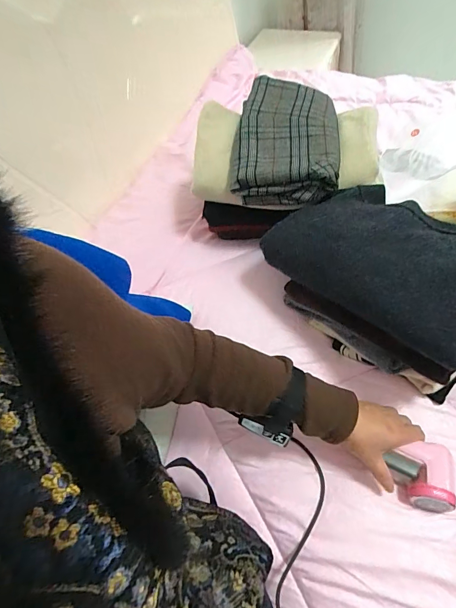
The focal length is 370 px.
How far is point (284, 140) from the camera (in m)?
0.615
